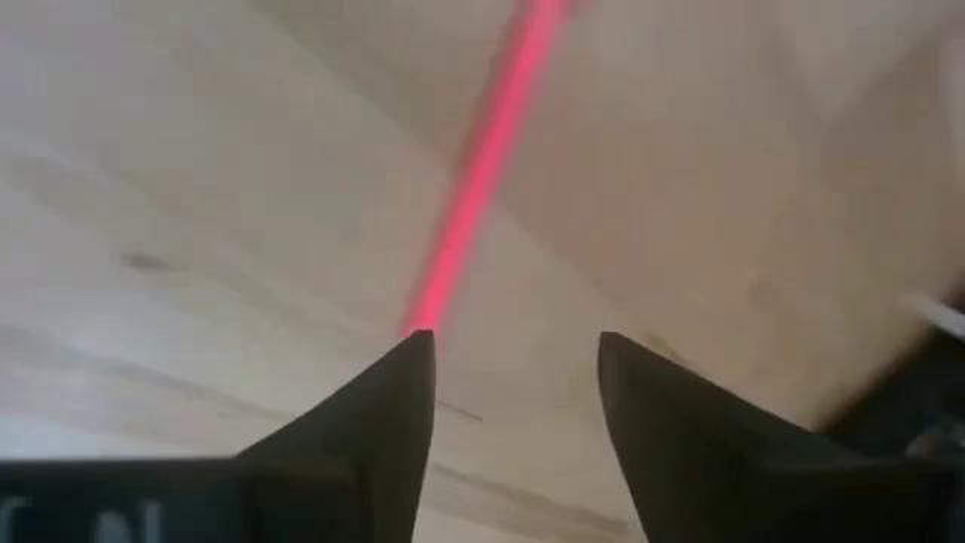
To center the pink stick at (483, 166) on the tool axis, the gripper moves 0.9 centimeters left and 3.6 centimeters up.
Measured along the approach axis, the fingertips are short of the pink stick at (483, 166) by 4.0 centimeters.
